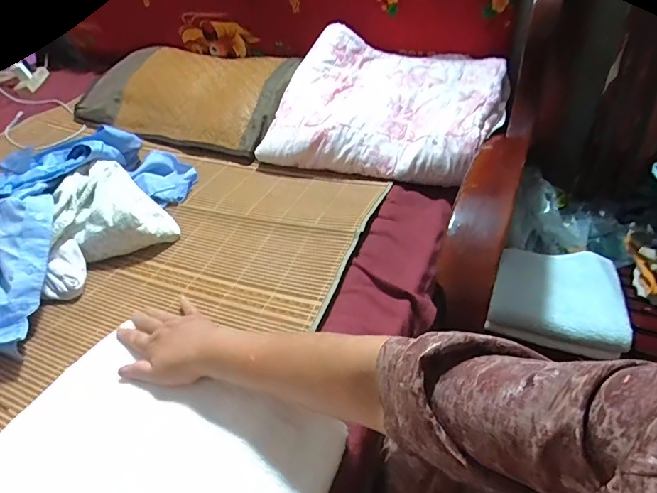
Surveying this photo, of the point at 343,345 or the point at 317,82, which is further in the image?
the point at 317,82

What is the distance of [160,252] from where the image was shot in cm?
73.3

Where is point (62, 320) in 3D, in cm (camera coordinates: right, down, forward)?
(-39.1, 10.8, 63.5)

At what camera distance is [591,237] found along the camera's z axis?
2.869 feet

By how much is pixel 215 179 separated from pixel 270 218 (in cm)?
22.1

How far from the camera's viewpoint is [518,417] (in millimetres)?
258

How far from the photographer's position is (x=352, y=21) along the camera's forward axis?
1098mm

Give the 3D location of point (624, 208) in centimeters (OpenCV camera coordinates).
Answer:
(59.1, -7.6, 86.5)

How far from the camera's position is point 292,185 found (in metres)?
0.839

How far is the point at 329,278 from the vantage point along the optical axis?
2.034 ft

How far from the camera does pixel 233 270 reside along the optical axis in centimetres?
67.6

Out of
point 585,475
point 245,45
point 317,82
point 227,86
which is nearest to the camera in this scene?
point 585,475

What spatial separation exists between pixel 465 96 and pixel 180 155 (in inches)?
24.56

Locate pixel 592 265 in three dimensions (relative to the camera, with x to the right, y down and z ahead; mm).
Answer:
(427, 30, 700)

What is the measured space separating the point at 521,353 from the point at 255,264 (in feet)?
1.459

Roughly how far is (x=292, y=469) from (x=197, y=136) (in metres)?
0.770

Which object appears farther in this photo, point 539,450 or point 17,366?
point 17,366

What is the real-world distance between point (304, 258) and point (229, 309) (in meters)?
0.134

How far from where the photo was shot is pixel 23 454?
0.484 m

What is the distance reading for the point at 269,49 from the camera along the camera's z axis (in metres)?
1.150

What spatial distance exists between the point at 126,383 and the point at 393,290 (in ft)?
1.201

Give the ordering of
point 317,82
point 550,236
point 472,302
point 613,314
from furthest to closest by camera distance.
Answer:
point 317,82, point 550,236, point 613,314, point 472,302

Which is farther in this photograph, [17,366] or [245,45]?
[245,45]
